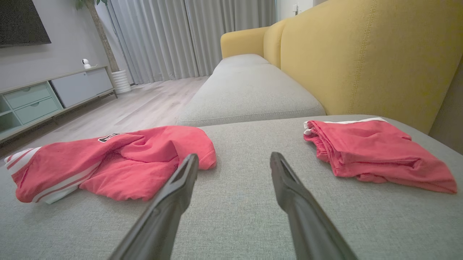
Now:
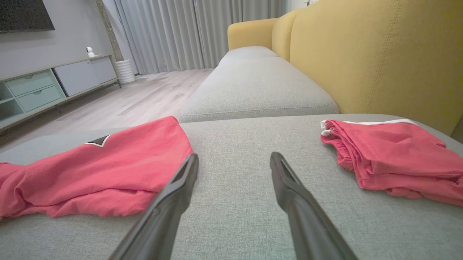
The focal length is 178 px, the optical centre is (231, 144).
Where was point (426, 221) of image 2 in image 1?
[389, 200]
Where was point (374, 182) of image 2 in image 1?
[345, 171]
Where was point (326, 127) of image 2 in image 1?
[308, 127]
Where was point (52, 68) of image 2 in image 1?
[49, 80]
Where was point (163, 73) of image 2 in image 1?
[158, 82]
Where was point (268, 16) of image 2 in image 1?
[259, 24]
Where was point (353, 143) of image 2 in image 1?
[328, 139]
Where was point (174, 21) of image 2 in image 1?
[169, 31]
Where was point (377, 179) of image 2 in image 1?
[348, 168]
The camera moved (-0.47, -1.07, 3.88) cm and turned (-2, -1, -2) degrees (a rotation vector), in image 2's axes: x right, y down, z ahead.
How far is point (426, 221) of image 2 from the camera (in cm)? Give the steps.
In image 1: (389, 200)
Lens distortion: too large to triangulate
Depth by eye ≈ 16.7 cm
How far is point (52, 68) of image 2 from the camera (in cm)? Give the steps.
In image 1: (49, 80)
Lens distortion: too large to triangulate
Depth by eye ≈ 175.3 cm
